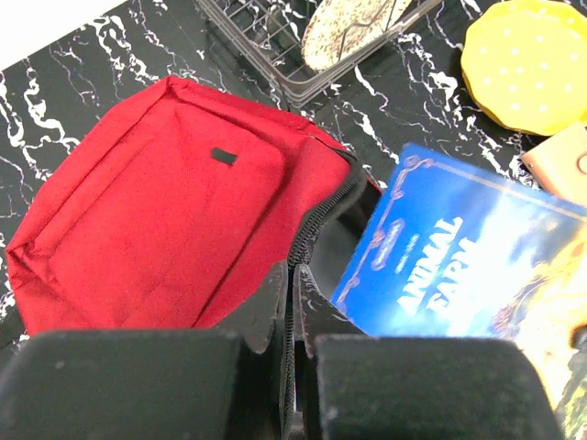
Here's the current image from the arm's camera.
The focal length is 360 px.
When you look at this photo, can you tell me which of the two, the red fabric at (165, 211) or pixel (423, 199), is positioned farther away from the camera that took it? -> The red fabric at (165, 211) is the more distant one.
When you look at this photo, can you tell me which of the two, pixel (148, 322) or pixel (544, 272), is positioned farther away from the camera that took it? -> Pixel (148, 322) is the more distant one.
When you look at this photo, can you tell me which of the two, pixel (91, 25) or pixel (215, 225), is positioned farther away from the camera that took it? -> Pixel (91, 25) is the more distant one.
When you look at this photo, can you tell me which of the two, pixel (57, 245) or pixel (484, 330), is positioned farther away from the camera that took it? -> Pixel (57, 245) is the more distant one.
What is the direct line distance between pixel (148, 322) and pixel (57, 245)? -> Approximately 13.9 centimeters.
